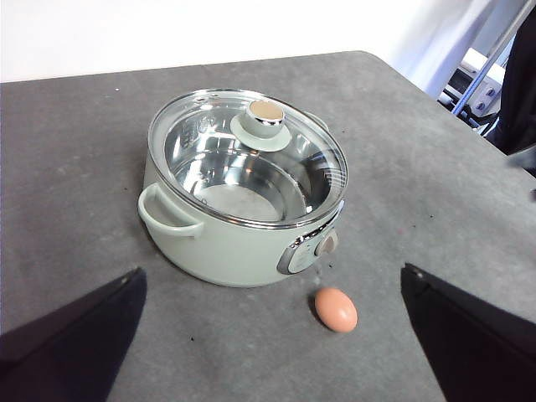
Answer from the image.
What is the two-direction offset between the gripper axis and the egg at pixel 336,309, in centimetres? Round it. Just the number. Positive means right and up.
+7, -21
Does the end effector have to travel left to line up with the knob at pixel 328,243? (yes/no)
No
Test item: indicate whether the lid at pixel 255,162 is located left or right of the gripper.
left
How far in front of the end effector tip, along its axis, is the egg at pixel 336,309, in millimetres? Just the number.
265
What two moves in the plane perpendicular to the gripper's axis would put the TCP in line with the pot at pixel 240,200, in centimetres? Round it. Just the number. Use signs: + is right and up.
-5, -12
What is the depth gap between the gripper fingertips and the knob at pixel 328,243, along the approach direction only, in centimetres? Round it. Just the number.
28
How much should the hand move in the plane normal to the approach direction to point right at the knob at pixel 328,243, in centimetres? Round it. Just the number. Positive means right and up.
+6, -13
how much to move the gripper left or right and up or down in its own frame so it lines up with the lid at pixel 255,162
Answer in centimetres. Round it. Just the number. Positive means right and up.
-3, -7
